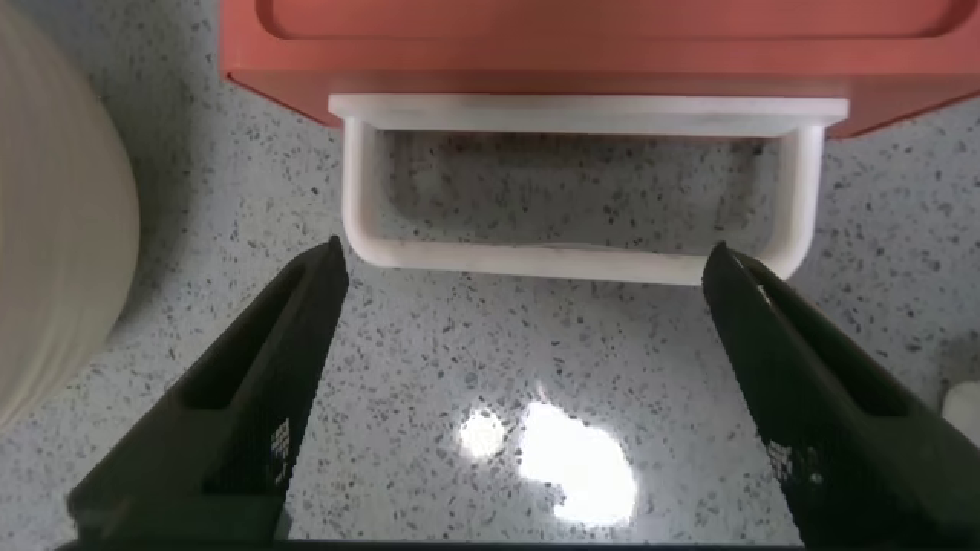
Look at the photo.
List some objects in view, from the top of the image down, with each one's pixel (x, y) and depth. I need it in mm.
1. white plastic object: [800, 124]; 141 mm
2. white plastic object: [69, 224]; 149 mm
3. white plastic object: [960, 407]; 180 mm

